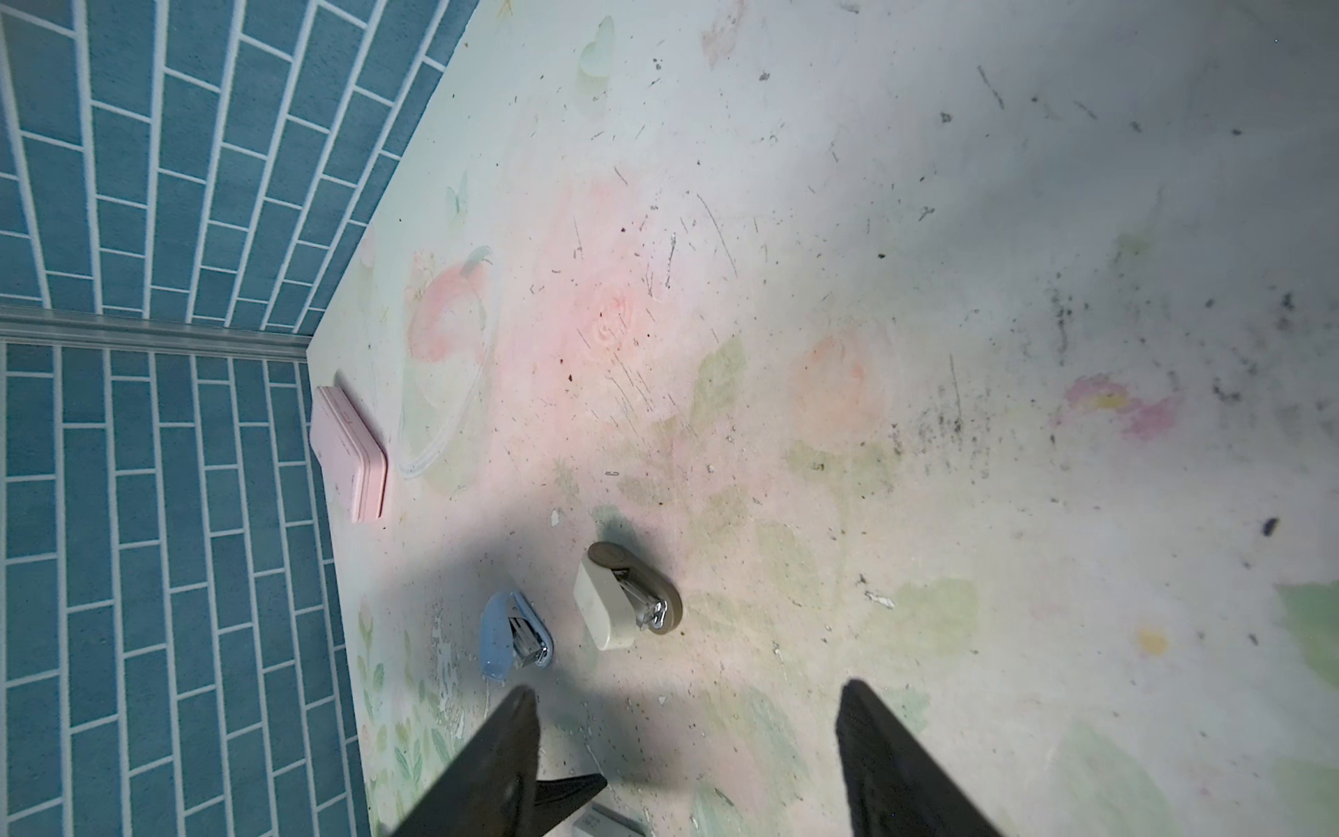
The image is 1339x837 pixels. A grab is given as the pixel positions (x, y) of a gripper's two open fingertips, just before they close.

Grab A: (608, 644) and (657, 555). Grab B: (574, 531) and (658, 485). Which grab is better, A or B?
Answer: A

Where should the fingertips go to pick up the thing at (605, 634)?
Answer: [[581, 536], [662, 655]]

